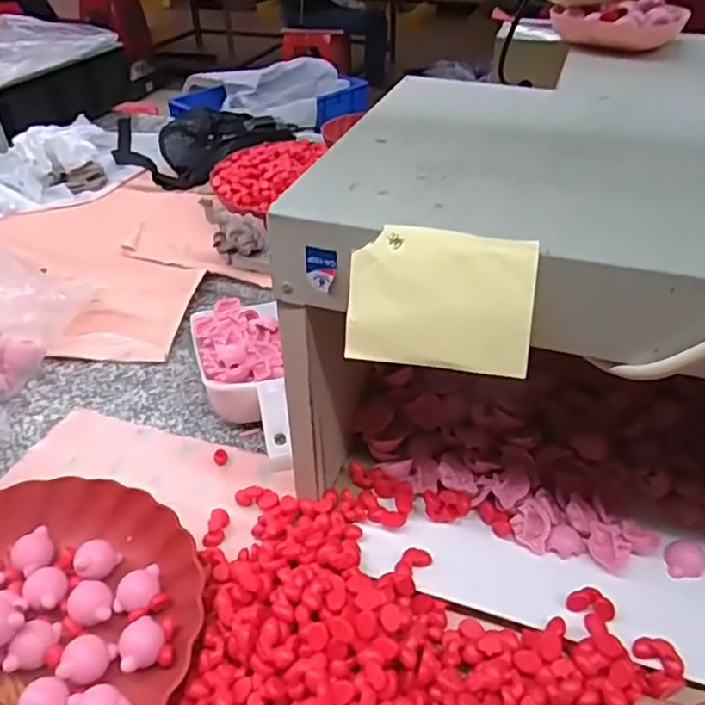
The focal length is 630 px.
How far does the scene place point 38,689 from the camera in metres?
0.401

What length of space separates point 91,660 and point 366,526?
0.682 ft

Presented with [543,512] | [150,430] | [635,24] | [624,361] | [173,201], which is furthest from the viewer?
[173,201]

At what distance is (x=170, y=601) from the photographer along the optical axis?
465mm

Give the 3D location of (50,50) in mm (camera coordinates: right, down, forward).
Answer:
(-541, -541, 1142)

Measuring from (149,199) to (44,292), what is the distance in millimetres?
402

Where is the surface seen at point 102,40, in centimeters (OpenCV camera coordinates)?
(-46.5, -58.0, 118.2)

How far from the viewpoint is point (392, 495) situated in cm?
51.9

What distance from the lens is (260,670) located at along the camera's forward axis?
397 millimetres

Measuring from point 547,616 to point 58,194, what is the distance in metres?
0.966

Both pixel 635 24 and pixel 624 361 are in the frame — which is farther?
pixel 635 24

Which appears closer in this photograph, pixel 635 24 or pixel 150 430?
pixel 150 430

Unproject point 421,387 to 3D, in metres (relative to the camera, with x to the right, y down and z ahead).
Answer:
(0.061, 0.031, 0.560)

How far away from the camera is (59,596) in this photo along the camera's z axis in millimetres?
459

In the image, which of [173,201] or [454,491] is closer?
[454,491]

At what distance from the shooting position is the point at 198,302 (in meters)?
0.792

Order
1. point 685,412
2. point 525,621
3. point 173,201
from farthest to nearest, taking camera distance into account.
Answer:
point 173,201, point 685,412, point 525,621

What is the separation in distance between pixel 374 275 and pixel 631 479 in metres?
0.308

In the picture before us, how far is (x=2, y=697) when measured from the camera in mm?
421

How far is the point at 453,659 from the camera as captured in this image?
0.416m

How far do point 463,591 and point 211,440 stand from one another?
0.280 meters

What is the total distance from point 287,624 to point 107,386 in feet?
1.200

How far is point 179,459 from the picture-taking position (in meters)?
0.585
